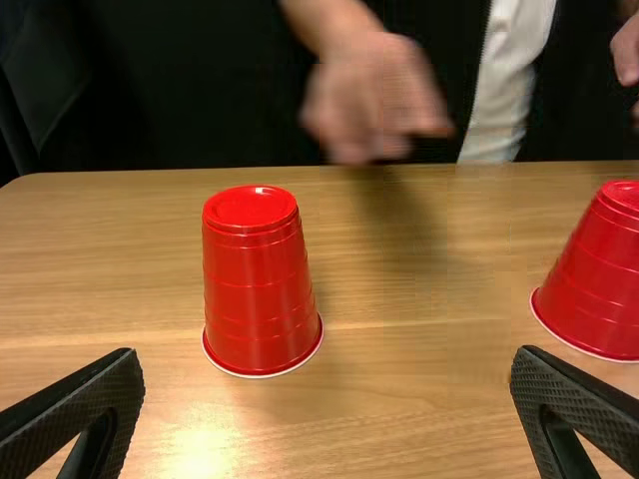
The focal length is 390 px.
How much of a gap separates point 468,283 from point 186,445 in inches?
10.67

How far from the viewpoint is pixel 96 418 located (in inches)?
2.56

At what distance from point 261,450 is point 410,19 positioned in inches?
22.11

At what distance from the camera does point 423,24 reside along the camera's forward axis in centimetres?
55.1

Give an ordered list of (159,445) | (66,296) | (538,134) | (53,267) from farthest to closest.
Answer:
(538,134)
(53,267)
(66,296)
(159,445)

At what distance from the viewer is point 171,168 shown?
2.095 ft

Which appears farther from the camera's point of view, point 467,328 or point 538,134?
point 538,134

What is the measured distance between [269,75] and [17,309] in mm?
435

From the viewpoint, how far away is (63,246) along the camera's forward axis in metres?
0.414

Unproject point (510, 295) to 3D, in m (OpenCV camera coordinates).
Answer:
(0.171, 0.053, 0.353)

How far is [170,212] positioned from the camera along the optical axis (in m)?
0.485

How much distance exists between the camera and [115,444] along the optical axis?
7.0 cm

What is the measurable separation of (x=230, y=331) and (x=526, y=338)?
9.05 inches

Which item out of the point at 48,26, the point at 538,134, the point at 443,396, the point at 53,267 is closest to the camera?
the point at 443,396

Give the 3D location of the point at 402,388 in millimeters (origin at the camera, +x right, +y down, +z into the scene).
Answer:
(55, 104, 269)

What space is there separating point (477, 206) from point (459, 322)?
0.757 ft

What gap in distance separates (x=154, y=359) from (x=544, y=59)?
2.171 ft

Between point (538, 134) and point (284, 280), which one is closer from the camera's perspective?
point (284, 280)

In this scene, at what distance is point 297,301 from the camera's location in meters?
0.271

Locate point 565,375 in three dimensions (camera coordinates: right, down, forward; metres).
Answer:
(0.043, 0.024, 0.068)

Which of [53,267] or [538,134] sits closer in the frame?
[53,267]

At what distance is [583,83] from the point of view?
612 mm

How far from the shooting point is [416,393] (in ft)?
0.871
